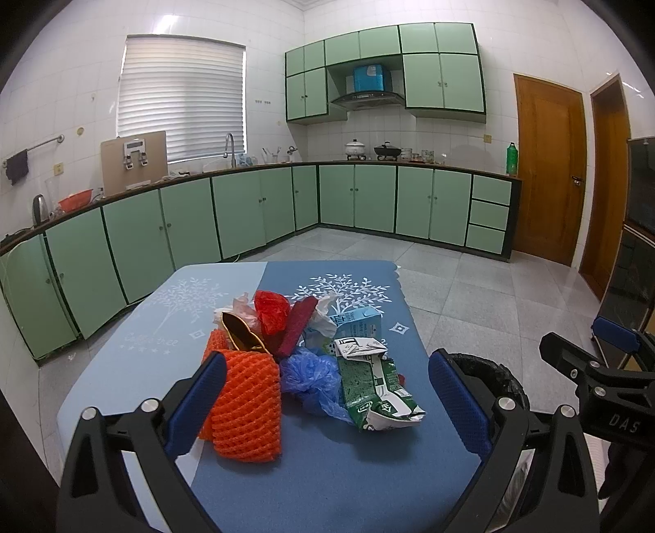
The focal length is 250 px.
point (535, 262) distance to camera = 1.889 m.
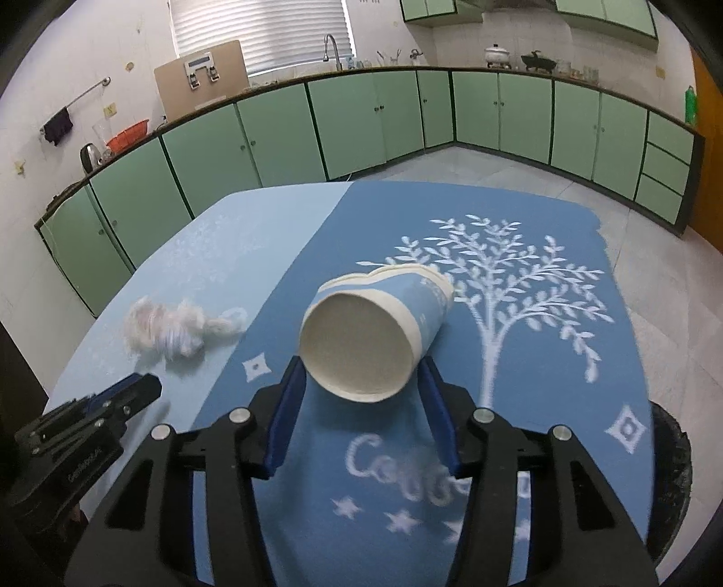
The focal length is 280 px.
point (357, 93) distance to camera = 1.430 m.
